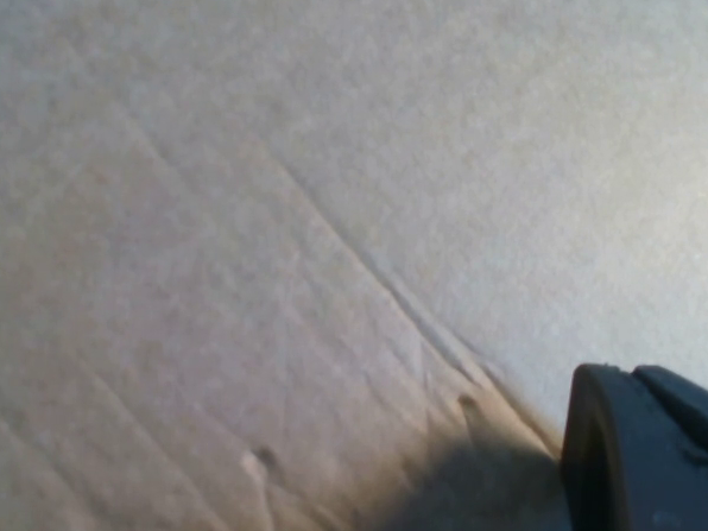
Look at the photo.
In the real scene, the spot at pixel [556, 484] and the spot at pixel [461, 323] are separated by 0.034 m, point to point.
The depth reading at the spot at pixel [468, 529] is 0.124 m.
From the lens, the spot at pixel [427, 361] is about 0.127 m away.
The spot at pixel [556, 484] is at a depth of 0.131 m.
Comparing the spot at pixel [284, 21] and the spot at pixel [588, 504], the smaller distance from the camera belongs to the spot at pixel [588, 504].
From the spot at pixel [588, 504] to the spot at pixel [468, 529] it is 0.028 m.
